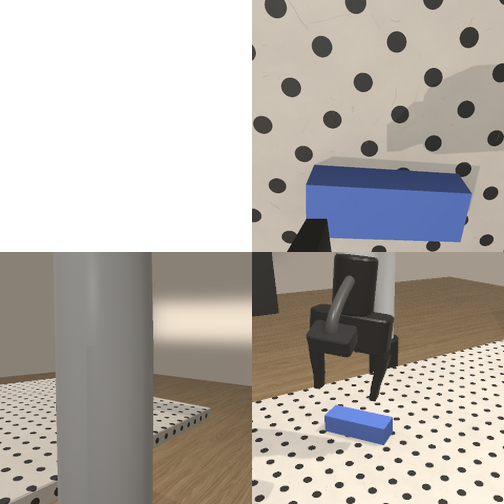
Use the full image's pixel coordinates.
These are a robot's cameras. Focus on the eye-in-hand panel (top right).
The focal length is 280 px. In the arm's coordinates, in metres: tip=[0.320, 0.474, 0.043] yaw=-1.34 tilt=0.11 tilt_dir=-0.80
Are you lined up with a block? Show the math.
Block: pixel (388, 203)
Where the gripper would land: (397, 159)
Error right in the picture ≈ -0.009 m
Error up in the picture ≈ -0.018 m
Picture right, in the arm's axes = (cos(yaw), sin(yaw)) = (cos(-1.34), sin(-1.34)) = (0.229, -0.973)
Picture up, in the arm's axes = (-sin(yaw), cos(yaw)) = (0.973, 0.229)
Move = error right * picture right + error up * picture up = -0.009 * (0.229, -0.973) + (-0.018) * (0.973, 0.229) = (-0.020, 0.005) m
Goal = tip + move = (0.320, 0.474) + (-0.020, 0.005) = (0.300, 0.479) m
Length of the move = sqrt((-0.020)^2 + 0.005^2) = 0.021 m
Lined up (within 0.02 m)? 0.021 >= 0.02, so no
